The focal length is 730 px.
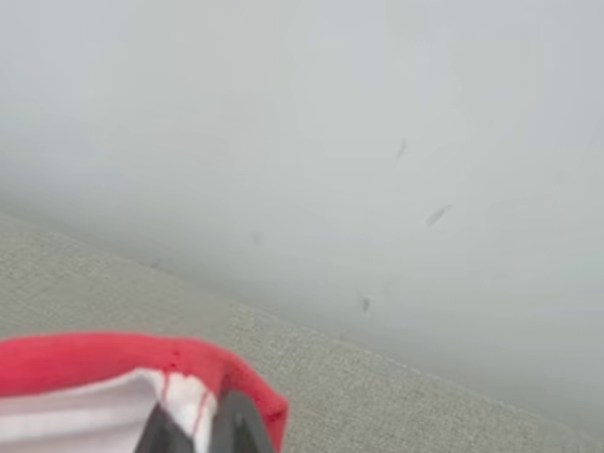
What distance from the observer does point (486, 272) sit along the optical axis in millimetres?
470

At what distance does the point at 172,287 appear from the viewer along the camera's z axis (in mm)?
391

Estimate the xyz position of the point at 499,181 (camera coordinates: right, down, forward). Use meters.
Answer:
(0.111, -0.024, 0.436)

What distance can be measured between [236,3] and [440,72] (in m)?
0.121

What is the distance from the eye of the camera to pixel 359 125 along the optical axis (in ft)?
1.476

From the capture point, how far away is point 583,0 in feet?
1.227

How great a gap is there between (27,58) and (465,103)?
0.300 m

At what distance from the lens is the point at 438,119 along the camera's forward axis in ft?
1.411

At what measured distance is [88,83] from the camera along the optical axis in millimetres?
506

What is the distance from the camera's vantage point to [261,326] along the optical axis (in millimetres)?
376

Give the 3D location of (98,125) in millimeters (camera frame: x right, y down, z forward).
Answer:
(-145, -71, 524)

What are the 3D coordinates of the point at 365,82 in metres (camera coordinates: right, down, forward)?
(0.035, -0.080, 0.435)

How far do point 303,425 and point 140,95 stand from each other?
0.270 metres

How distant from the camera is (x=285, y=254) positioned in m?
0.525

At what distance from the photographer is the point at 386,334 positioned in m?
0.526

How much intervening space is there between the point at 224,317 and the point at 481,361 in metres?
0.215

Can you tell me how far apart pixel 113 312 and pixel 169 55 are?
0.186 meters

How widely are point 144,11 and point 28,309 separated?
0.207m
